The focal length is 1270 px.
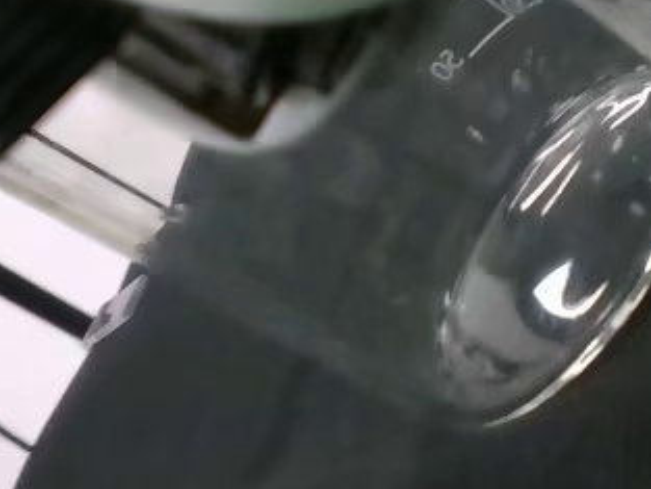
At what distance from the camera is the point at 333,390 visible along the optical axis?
0.745ft

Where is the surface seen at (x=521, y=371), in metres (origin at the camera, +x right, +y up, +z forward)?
(0.026, -0.017, 0.165)

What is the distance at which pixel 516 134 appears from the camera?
7.54 inches

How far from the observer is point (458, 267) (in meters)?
0.196

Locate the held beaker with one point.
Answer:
[556, 263]

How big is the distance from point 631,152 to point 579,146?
14mm

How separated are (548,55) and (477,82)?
0.011 meters

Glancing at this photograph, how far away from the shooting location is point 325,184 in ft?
0.603

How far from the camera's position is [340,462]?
0.207m

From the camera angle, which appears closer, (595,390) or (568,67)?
(595,390)

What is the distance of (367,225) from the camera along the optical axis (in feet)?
0.617

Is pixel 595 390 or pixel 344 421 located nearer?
pixel 595 390

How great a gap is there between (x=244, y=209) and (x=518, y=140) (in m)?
0.045

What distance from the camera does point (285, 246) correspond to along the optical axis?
0.595 ft

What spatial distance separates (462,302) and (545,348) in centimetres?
3.1

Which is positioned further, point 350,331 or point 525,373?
point 350,331

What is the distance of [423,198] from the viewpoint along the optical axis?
0.192 metres

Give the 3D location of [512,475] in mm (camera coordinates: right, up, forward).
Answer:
(23, -29, 156)
